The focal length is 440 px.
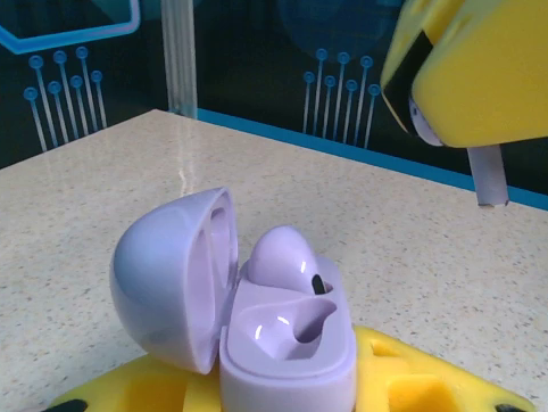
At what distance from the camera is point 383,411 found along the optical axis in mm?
66

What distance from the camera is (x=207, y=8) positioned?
747 mm

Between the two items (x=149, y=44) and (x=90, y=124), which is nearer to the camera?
(x=90, y=124)

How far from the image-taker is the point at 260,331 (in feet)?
0.237

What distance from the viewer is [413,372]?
0.245ft

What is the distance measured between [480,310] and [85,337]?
0.336 m

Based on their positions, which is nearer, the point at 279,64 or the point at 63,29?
the point at 63,29

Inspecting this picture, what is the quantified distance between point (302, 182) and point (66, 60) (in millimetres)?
382

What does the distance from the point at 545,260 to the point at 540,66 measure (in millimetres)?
469

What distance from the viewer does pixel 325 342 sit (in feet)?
0.223

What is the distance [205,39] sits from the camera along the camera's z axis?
777 mm

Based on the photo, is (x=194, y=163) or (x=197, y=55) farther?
(x=197, y=55)

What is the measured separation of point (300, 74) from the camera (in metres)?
0.715

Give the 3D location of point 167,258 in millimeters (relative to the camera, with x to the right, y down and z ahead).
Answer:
(-15, 7, 62)

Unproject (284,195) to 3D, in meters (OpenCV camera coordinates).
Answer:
(0.014, -0.014, 0.560)

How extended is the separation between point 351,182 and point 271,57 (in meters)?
0.277

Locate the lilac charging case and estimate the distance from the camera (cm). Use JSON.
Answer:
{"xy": [285, 376], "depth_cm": 6.0}

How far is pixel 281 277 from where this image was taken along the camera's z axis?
0.270ft
